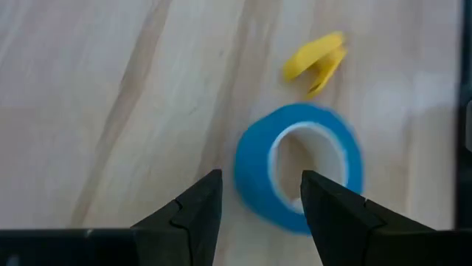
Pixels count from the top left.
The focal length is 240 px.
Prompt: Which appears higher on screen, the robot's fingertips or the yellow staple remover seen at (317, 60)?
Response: In the image, the yellow staple remover seen at (317, 60) appears higher than the robot's fingertips.

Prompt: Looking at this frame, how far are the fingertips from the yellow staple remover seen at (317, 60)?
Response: 7.5 centimeters, roughly.

